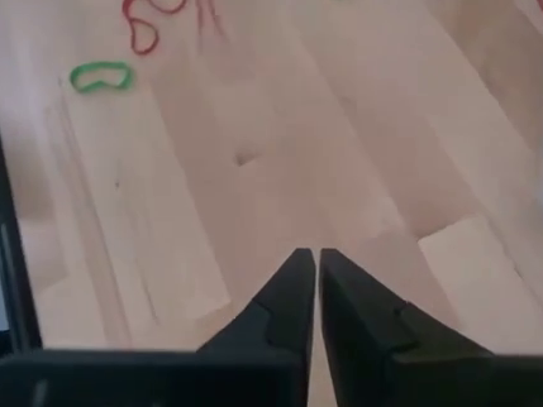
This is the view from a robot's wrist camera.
I'm trying to tell which is farther from the camera, pixel (5, 199) or pixel (160, 272).
Pixel (5, 199).
I'm trying to tell which is farther from the camera, pixel (31, 339) or pixel (406, 262).
Pixel (31, 339).
I'm trying to tell which is farther from the camera, pixel (272, 281) or pixel (365, 3).
Pixel (365, 3).
Quick one: depth of pixel (499, 147)?
10.8in.
